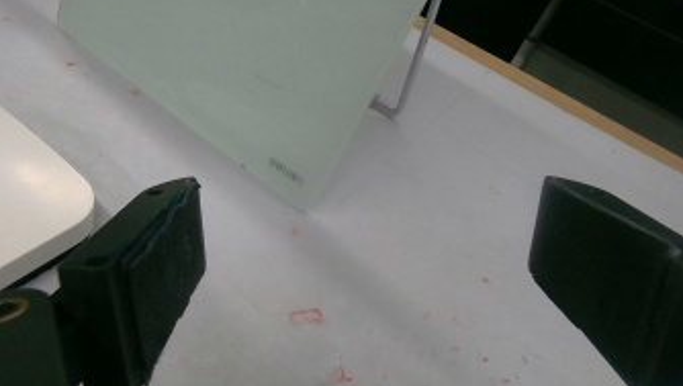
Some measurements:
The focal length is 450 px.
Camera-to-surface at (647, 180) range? 35.9 centimeters
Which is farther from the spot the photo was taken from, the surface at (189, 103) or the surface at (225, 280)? The surface at (189, 103)
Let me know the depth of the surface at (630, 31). 133.6 centimeters
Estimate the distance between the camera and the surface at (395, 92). 33.9 centimeters
